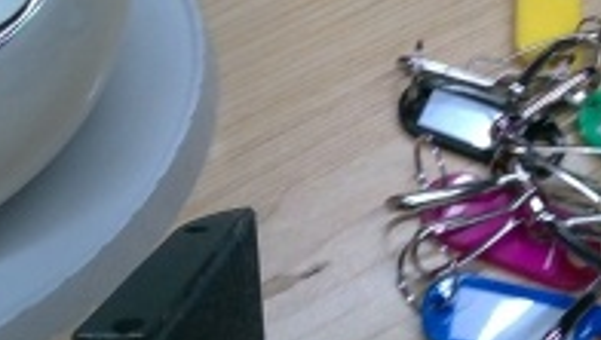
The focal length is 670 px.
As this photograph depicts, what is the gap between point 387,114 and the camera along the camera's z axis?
189 mm

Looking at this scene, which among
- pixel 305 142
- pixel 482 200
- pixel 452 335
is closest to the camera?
pixel 452 335

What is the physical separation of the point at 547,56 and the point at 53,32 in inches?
5.12

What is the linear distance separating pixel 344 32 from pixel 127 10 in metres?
0.079

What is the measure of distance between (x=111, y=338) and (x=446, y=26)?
16.6 cm

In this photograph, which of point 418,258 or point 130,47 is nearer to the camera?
point 418,258

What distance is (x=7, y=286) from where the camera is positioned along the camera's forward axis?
0.500 feet

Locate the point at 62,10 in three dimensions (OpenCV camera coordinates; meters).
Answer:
(-0.039, -0.026, 0.122)

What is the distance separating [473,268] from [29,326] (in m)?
0.101

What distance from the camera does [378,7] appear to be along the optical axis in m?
0.213

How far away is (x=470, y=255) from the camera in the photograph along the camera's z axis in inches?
6.21

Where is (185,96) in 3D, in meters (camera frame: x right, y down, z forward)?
(-0.029, -0.019, 0.181)

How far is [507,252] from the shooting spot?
0.519ft

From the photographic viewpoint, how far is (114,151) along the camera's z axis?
173 mm

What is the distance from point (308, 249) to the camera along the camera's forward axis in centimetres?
16.7

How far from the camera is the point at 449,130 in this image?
0.180m

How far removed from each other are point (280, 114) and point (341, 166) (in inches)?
0.98

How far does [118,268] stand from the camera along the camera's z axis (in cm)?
16.2

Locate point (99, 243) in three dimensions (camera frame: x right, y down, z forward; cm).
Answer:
(-4.4, 1.7, 15.8)

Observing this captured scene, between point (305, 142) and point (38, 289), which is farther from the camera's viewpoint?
point (305, 142)

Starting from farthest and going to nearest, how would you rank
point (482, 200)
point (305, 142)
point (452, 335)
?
1. point (305, 142)
2. point (482, 200)
3. point (452, 335)
